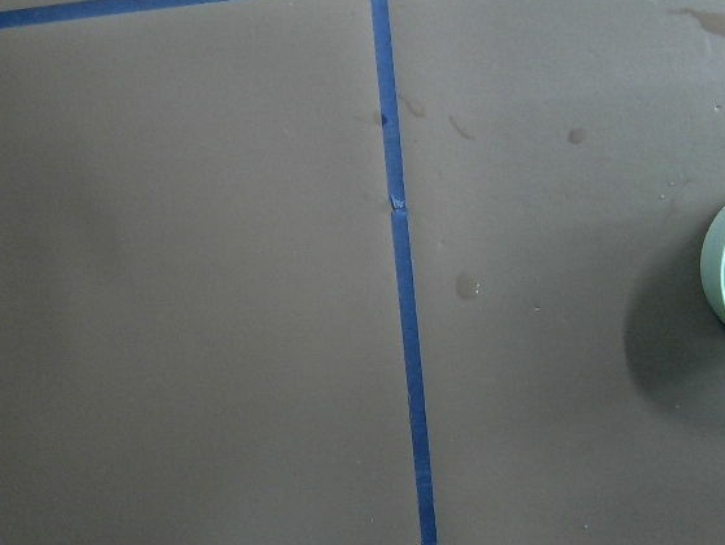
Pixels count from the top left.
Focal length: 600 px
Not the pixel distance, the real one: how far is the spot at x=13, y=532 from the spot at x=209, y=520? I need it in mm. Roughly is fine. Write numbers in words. One hundred twenty-five millimetres
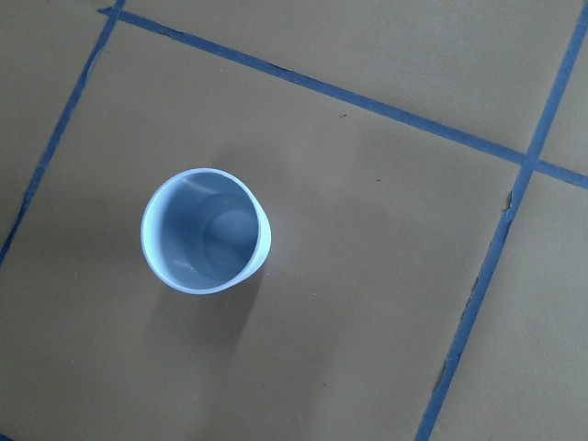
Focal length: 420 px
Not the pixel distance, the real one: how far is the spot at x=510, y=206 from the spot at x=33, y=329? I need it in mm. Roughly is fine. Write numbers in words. Four hundred twenty-five millimetres
